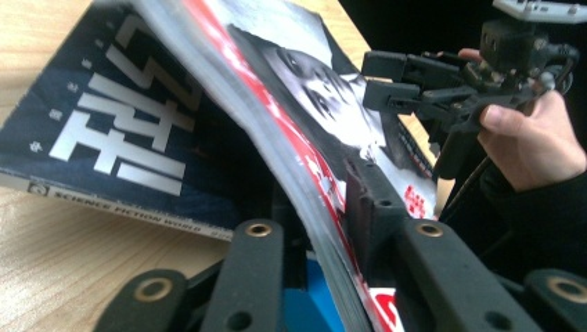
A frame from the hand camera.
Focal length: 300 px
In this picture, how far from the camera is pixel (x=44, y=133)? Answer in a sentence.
Pixel (x=44, y=133) is at a depth of 3.6 in.
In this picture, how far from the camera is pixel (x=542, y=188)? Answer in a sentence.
Pixel (x=542, y=188) is at a depth of 10.4 in.
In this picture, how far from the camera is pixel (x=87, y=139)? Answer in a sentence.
Pixel (x=87, y=139) is at a depth of 3.9 in.
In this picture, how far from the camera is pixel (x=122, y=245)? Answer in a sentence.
Pixel (x=122, y=245) is at a depth of 5.6 in.
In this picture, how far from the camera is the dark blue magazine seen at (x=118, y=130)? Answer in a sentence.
The dark blue magazine seen at (x=118, y=130) is at a depth of 4.2 in.
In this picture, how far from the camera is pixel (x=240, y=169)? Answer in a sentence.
Pixel (x=240, y=169) is at a depth of 5.2 in.
